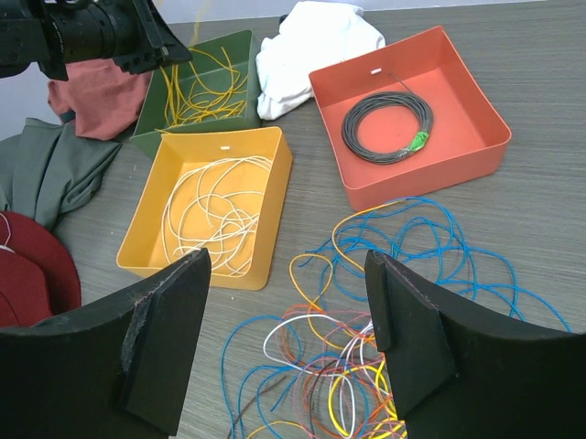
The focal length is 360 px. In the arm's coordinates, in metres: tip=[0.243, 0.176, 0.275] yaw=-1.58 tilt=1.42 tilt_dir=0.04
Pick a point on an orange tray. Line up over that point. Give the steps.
Orange tray: at (357, 77)
Spot straight below the gripper: (364, 358)
Error right in the image ~ 0.028 m
Error up in the image ~ 0.362 m
Image right, in the arm's axes = (cos(yaw), sin(yaw)) = (cos(-1.58), sin(-1.58)) = (-0.009, -1.000)
Image up, in the arm's axes = (-sin(yaw), cos(yaw)) = (1.000, -0.009)
Move = error right * image right + error up * image up = 0.028 * (-0.009, -1.000) + 0.362 * (1.000, -0.009) = (0.362, -0.031) m
Goal = tip + move = (0.243, 0.176) + (0.362, -0.031) = (0.605, 0.145) m
Length of the move = sqrt(0.362**2 + (-0.031)**2) = 0.363 m
Lined up already (within 0.02 m)? 0.363 >= 0.02, so no
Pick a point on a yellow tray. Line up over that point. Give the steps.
Yellow tray: at (184, 153)
Spot straight below the gripper: (364, 358)
Error right in the image ~ -0.236 m
Error up in the image ~ 0.293 m
Image right, in the arm's axes = (cos(yaw), sin(yaw)) = (cos(-1.58), sin(-1.58)) = (-0.009, -1.000)
Image up, in the arm's axes = (-sin(yaw), cos(yaw)) = (1.000, -0.009)
Move = error right * image right + error up * image up = -0.236 * (-0.009, -1.000) + 0.293 * (1.000, -0.009) = (0.295, 0.233) m
Goal = tip + move = (0.243, 0.176) + (0.295, 0.233) = (0.538, 0.409) m
Length of the move = sqrt(0.295**2 + 0.233**2) = 0.376 m
Lined up already (within 0.02 m)? 0.376 >= 0.02, so no
